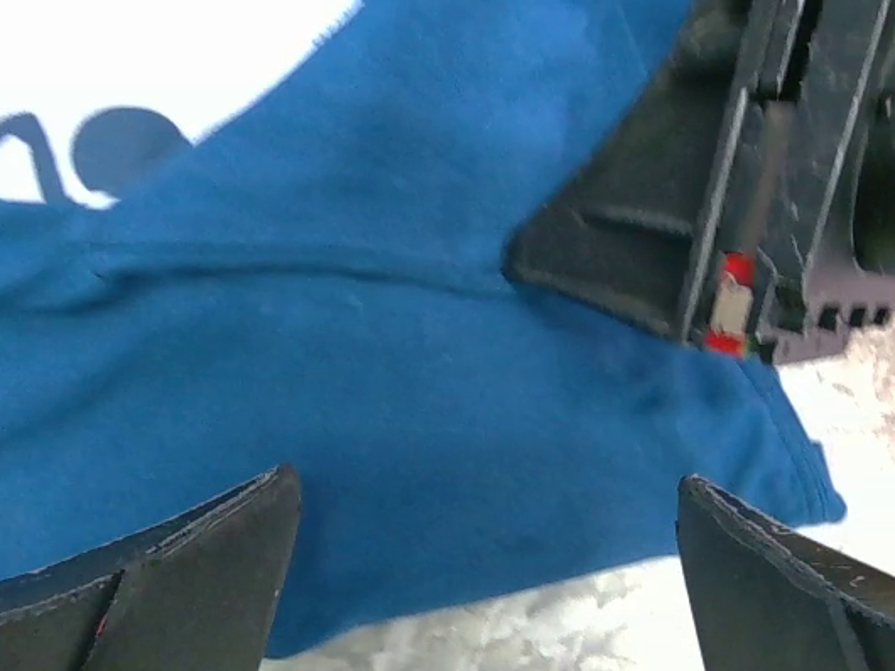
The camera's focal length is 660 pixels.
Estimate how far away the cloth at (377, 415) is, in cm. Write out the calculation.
Physical size ≈ 15.1 cm
Endpoints: (292, 71), (425, 609)
Size in the image = √((425 − 292)² + (609 − 71)²) = 554 px
Distance = focal length × physical size / size in the image = 660 × 15.1 / 554 = 18.0 cm
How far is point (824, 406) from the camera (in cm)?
29.0
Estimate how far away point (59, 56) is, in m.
0.153
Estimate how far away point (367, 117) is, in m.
0.183
